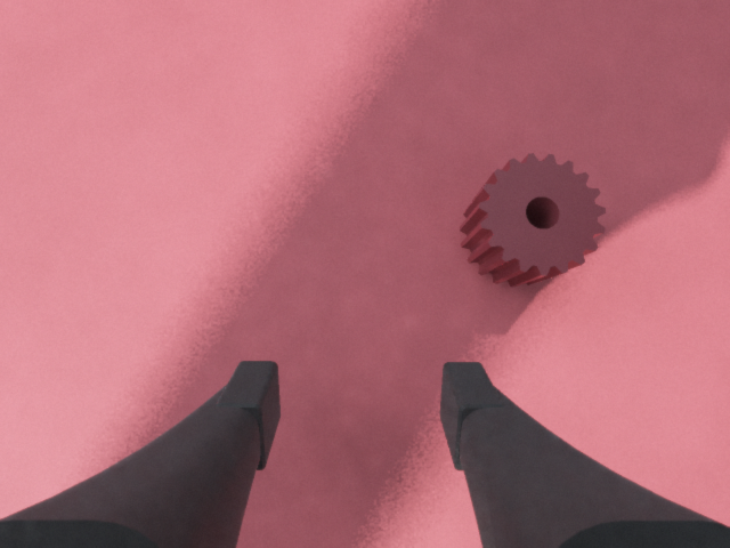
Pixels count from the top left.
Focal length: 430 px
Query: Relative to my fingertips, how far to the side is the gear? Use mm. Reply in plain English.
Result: For the gear: 42 mm right.
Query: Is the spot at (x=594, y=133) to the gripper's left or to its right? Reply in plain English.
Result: Should be right.
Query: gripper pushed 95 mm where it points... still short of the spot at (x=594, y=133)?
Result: No
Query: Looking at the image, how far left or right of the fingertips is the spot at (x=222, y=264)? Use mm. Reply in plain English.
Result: Around 36 mm left.
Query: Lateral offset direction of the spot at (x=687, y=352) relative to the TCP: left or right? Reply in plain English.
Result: Right for the spot at (x=687, y=352).
